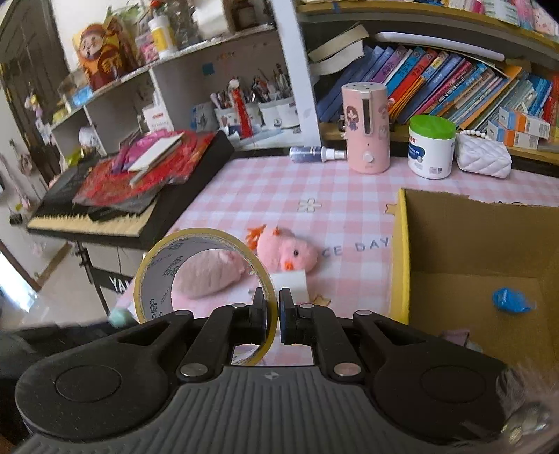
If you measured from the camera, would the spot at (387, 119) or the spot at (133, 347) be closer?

The spot at (133, 347), by the look of it.

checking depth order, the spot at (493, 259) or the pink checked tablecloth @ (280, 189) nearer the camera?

I'd say the spot at (493, 259).

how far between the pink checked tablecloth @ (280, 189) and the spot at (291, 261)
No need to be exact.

About 8 in.

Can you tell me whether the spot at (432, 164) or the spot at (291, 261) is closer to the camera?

The spot at (291, 261) is nearer the lens.

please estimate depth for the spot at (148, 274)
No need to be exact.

It's 5 in away.

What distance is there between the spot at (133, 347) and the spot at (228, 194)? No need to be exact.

About 18 in.

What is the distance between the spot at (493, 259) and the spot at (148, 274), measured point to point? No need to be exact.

Looks like 13 in.

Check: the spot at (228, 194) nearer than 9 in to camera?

No.

